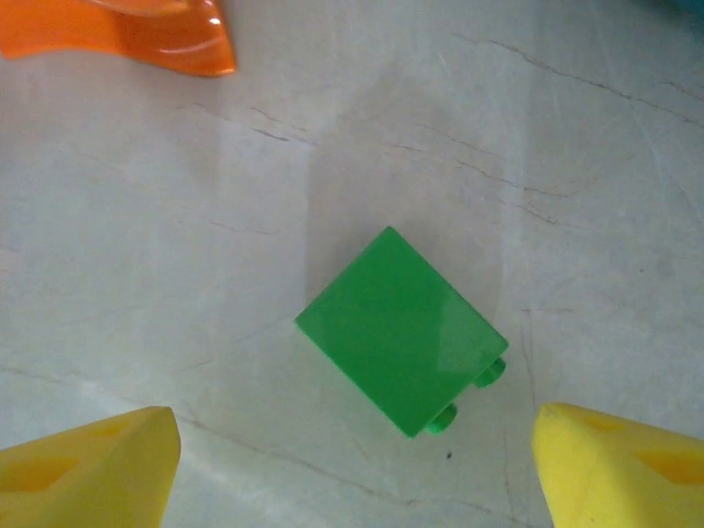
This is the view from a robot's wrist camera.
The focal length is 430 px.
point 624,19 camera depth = 4.3 inches
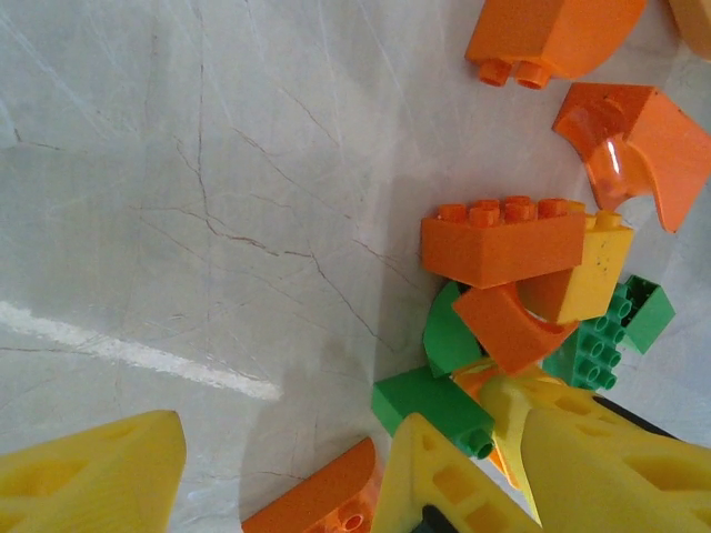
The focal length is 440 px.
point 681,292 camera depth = 11.0 inches
